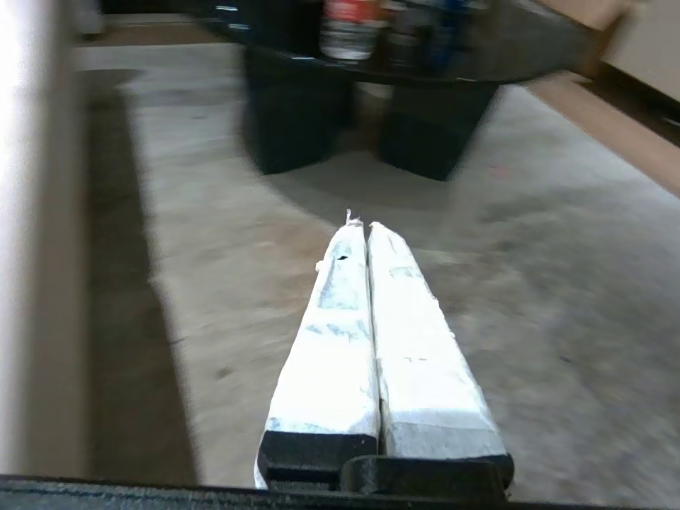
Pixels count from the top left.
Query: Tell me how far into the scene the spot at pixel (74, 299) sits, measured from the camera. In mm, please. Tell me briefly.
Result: Looks like 587 mm.
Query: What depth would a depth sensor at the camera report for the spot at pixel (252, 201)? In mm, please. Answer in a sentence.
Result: That's 1149 mm.
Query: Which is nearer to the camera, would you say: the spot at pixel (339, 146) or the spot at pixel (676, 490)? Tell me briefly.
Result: The spot at pixel (676, 490).
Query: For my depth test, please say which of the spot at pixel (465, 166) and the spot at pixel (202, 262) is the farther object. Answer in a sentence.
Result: The spot at pixel (465, 166) is deeper.
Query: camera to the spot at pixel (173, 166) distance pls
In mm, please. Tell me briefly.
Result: 1212 mm.
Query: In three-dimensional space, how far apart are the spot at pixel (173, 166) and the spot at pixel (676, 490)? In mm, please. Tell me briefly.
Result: ~1264 mm
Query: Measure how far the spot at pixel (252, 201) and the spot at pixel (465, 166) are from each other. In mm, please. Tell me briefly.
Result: About 659 mm, straight-line.
